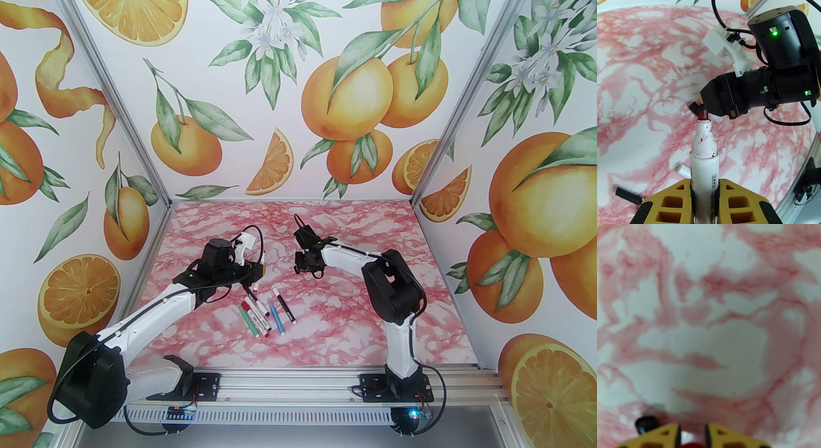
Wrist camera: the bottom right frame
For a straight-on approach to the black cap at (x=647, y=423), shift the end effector 3cm left and 0cm up.
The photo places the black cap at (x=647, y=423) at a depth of 9cm.
